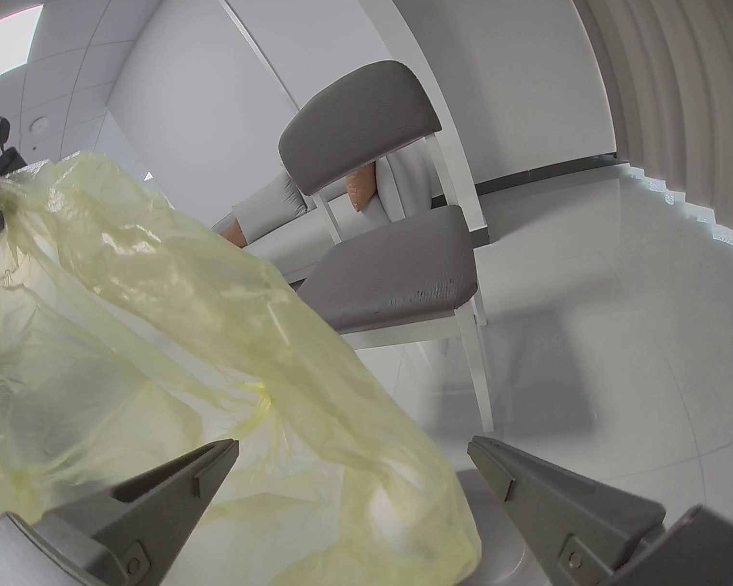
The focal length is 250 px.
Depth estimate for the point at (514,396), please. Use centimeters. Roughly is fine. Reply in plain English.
56 cm or so.

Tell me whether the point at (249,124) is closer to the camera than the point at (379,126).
No

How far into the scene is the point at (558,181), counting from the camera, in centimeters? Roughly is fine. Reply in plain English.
136 cm or so.

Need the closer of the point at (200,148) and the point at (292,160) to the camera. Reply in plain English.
The point at (292,160) is the nearer one.

